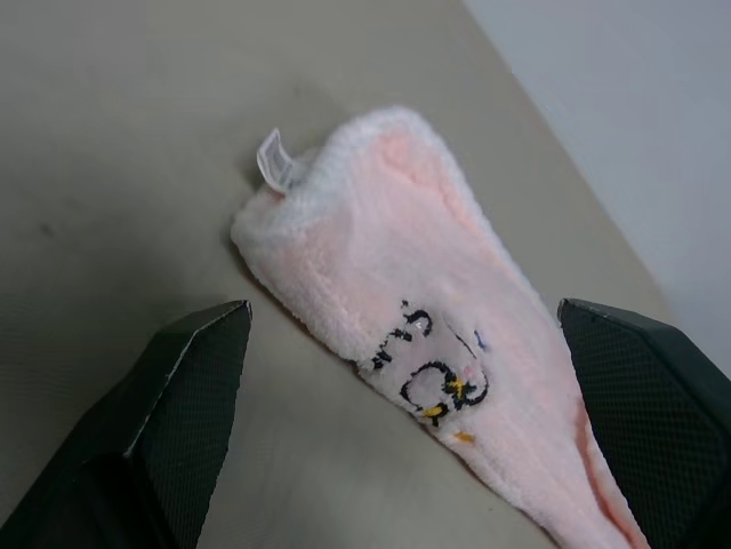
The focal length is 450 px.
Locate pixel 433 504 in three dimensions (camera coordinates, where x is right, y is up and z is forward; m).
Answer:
(0.021, -0.071, 0.139)

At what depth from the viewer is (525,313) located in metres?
0.219

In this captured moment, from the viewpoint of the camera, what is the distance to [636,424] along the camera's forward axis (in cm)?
7.3

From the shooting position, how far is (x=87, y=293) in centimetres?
9.0

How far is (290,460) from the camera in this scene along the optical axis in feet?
0.349

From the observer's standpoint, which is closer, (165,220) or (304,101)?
(165,220)

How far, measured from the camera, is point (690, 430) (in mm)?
62

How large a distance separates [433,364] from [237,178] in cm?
8.5

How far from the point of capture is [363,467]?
12.3 centimetres

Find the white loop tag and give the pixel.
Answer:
(273, 160)

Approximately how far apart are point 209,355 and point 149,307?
28mm

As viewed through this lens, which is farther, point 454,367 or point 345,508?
point 454,367

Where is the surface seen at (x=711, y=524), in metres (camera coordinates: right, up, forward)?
(0.047, -0.034, 0.061)

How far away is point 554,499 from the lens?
185 mm

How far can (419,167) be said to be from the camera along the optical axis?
0.188m

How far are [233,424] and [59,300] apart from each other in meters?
0.043

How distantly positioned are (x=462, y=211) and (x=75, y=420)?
17.0 centimetres
